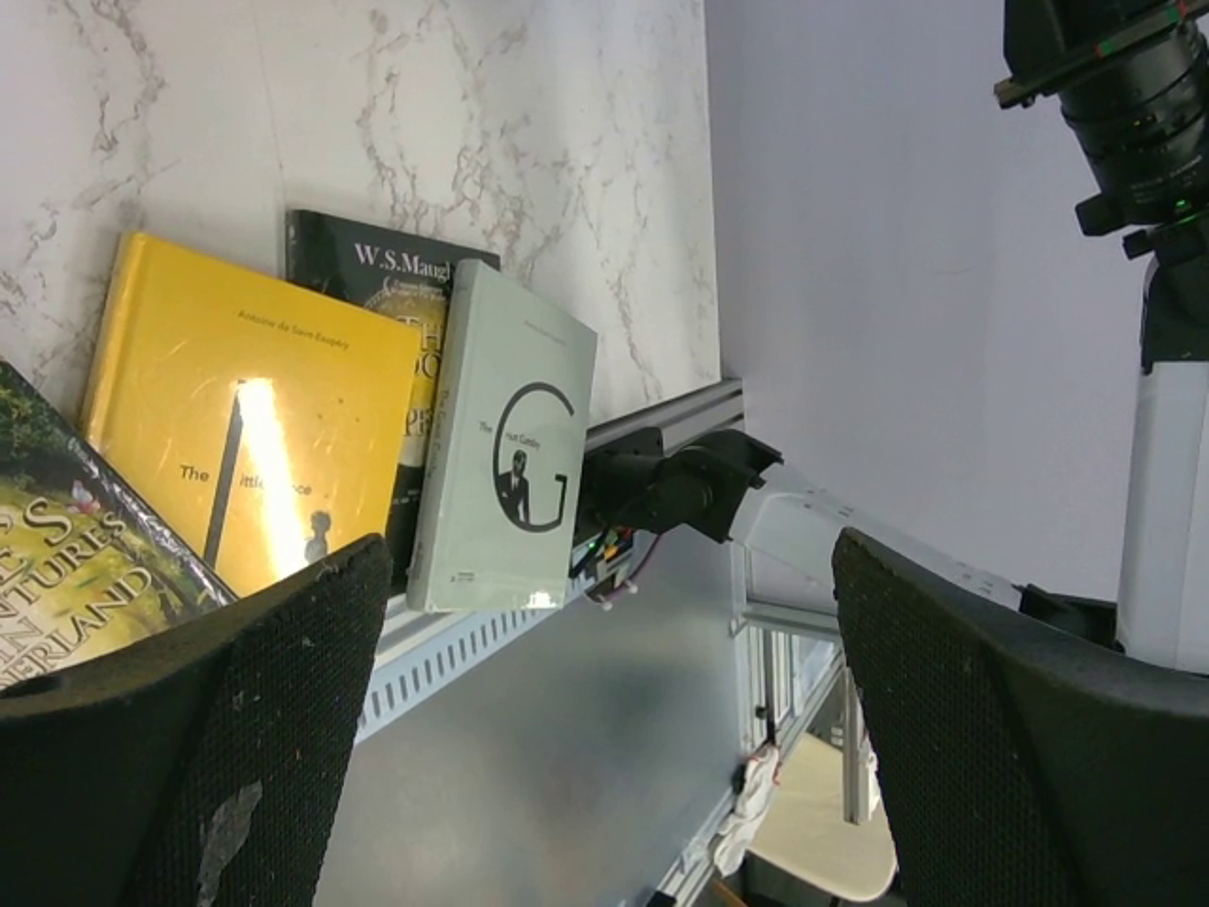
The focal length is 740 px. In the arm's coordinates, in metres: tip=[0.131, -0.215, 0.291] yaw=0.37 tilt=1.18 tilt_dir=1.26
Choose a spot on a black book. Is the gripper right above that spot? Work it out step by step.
Black book: pixel (388, 273)
Going straight down, the gripper lands at: (76, 479)
Offset right in the picture ≈ 0.165 m
Offset up in the picture ≈ 0.103 m
Picture right, in the arm's axes = (cos(yaw), sin(yaw)) = (cos(0.37), sin(0.37)) = (0.932, 0.362)
Picture up, in the arm's axes = (-sin(yaw), cos(yaw)) = (-0.362, 0.932)
Move = offset right × picture right + offset up × picture up = 0.165 × (0.932, 0.362) + 0.103 × (-0.362, 0.932) = (0.116, 0.156) m
New position = tip + move = (0.131, -0.215) + (0.116, 0.156) = (0.247, -0.059) m
Distance to move = √(0.116² + 0.156²) = 0.194 m
Lined up (within 0.02 m)? 0.194 ≥ 0.02, so no
